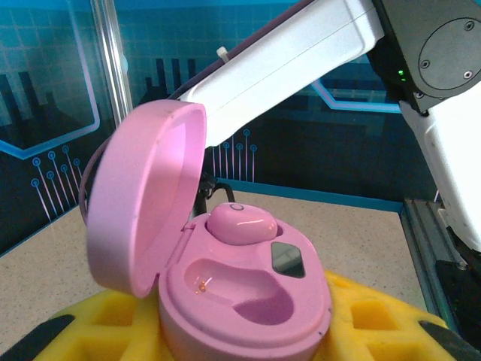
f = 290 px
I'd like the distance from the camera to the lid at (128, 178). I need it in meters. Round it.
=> 0.04 meters
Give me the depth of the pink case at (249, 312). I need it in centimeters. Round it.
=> 6 centimeters
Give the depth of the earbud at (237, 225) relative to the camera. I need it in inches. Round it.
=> 3 inches
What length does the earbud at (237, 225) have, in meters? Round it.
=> 0.02 meters
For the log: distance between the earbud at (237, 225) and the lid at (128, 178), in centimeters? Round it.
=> 4 centimeters
